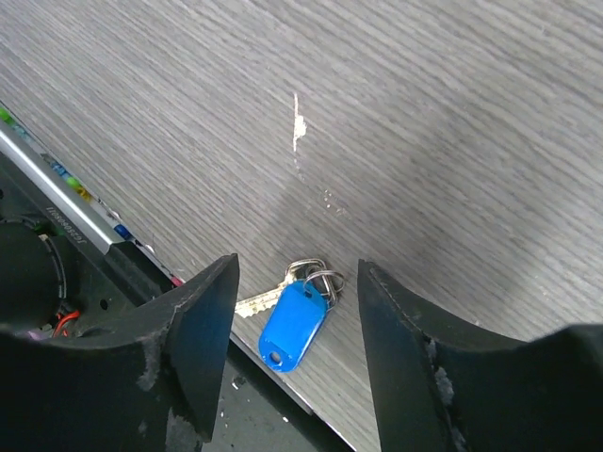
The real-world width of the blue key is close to 0.021 meters.
